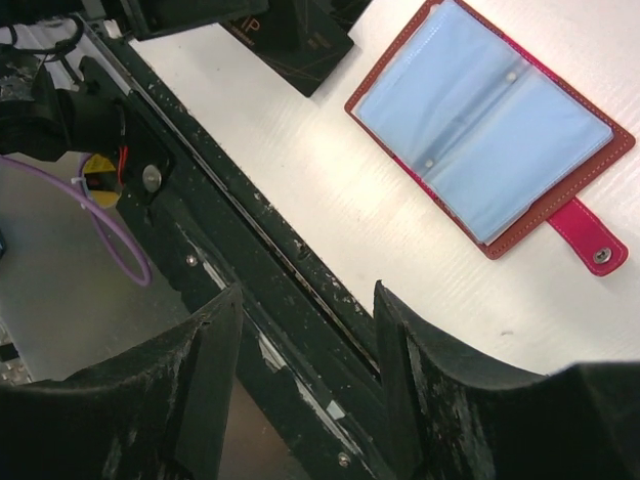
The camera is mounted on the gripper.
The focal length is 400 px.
Input: What depth would a depth sensor at the camera report for the point at (502, 350) in inches?
Output: 10.6 in
Input: Give me the range from the camera to the point at (293, 277). (Unit: inches)
Output: 14.1 in
Input: Estimate how far from the lens the point at (46, 275) is. (Unit: inches)
Output: 23.2 in
Input: what depth is the point at (588, 52) at
(Unit: inches)
Output: 9.0 in
Input: how far away is the point at (383, 299) from the camera in this shot
(Unit: inches)
Output: 5.1 in
Input: From the camera, how far is the point at (506, 175) in inches?
Output: 9.7 in
Input: I'm checking: the point at (201, 118) further than 20 in from the camera? Reply YES or NO.
Output: NO
